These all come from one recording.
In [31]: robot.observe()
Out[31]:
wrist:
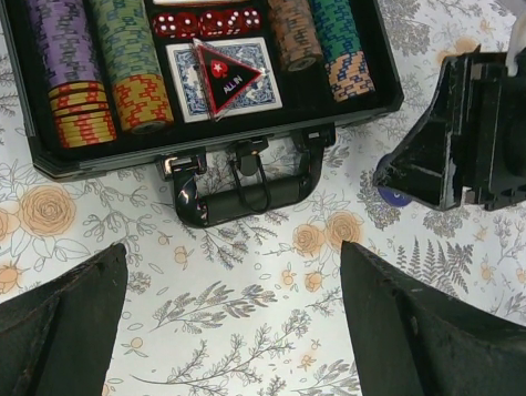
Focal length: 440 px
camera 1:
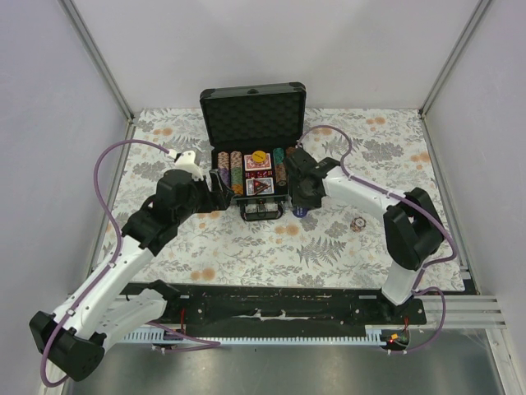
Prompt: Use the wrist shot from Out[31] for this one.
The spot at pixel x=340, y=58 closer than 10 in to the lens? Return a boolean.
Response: false

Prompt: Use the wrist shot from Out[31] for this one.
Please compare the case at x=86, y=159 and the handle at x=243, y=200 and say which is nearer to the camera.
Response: case

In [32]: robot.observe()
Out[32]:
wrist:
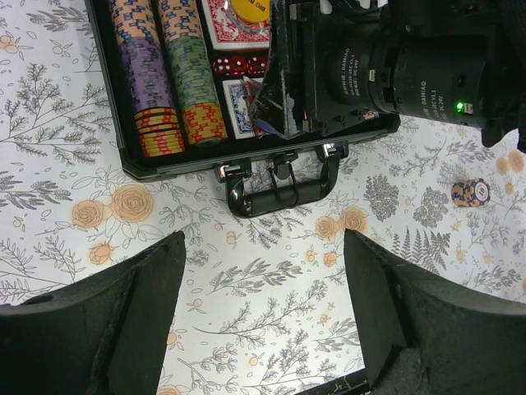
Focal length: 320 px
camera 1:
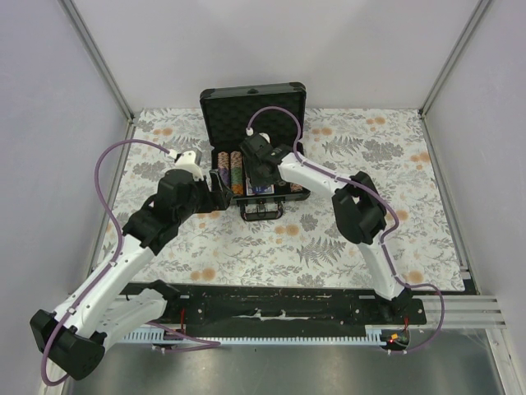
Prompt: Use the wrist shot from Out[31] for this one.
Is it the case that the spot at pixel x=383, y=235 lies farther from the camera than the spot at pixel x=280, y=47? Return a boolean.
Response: true

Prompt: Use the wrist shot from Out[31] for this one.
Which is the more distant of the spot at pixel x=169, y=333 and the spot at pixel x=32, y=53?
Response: spot at pixel x=169, y=333

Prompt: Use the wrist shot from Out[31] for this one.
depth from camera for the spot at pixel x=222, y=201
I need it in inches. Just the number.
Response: 13.8

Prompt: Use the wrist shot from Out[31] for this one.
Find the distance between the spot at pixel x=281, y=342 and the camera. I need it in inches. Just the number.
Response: 14.9

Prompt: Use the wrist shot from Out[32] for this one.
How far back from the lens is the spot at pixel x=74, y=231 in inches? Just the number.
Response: 11.8

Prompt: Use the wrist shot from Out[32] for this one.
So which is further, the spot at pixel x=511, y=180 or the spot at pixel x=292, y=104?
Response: spot at pixel x=511, y=180

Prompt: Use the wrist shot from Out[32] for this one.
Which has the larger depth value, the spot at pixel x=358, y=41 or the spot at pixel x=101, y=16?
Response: spot at pixel x=101, y=16

